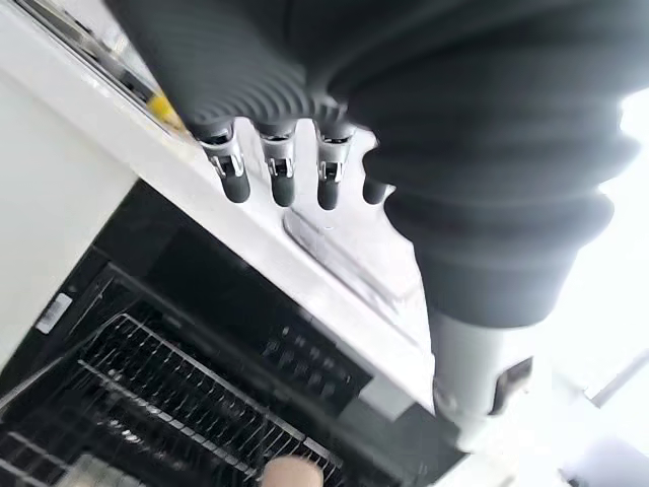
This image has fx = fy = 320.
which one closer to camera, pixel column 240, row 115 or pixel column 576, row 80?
pixel column 576, row 80

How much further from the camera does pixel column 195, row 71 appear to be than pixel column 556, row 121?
roughly 0.025 m

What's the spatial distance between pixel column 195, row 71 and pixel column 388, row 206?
roughly 0.056 m

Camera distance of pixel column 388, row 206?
roughly 0.074 m

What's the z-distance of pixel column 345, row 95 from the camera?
roughly 0.069 m

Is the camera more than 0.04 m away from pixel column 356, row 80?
yes

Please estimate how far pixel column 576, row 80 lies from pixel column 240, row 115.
roughly 0.079 m

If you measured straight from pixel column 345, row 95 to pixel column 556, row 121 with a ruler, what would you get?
roughly 0.040 m

